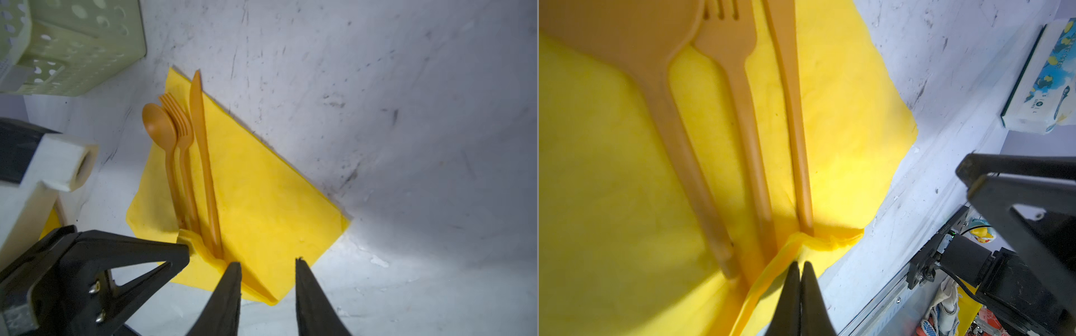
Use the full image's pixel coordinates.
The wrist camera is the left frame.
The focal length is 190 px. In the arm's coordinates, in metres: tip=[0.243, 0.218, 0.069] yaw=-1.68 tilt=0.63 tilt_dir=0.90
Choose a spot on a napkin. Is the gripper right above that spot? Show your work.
Napkin: pixel (262, 209)
Spot straight below the gripper: (299, 227)
Gap right in the picture: about -0.031 m
Gap up in the picture: about 0.007 m
Picture right, in the arm's axes = (cos(yaw), sin(yaw)) = (cos(-1.68), sin(-1.68)) = (-0.109, -0.994)
Picture up, in the arm's axes = (-sin(yaw), cos(yaw)) = (0.994, -0.109)
Move = gap right * picture right + gap up * picture up = -0.031 * (-0.109, -0.994) + 0.007 * (0.994, -0.109) = (0.010, 0.030) m
Target = tip + move = (0.243, 0.218) + (0.010, 0.030) = (0.253, 0.248) m
Distance to move = sqrt(0.010^2 + 0.030^2) = 0.032 m
Lined up (within 0.02 m)? 0.032 >= 0.02, so no
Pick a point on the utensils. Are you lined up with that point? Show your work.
Utensils: pixel (186, 175)
Spot straight below the gripper: (299, 227)
Gap right in the picture: about -0.112 m
Gap up in the picture: about 0.026 m
Picture right, in the arm's axes = (cos(yaw), sin(yaw)) = (cos(-1.68), sin(-1.68)) = (-0.109, -0.994)
Picture up, in the arm's axes = (-sin(yaw), cos(yaw)) = (0.994, -0.109)
Move = gap right * picture right + gap up * picture up = -0.112 * (-0.109, -0.994) + 0.026 * (0.994, -0.109) = (0.038, 0.108) m
Target = tip + move = (0.243, 0.218) + (0.038, 0.108) = (0.281, 0.326) m
Distance to move = sqrt(0.038^2 + 0.108^2) = 0.114 m
Lined up (within 0.02 m)? 0.114 >= 0.02, so no
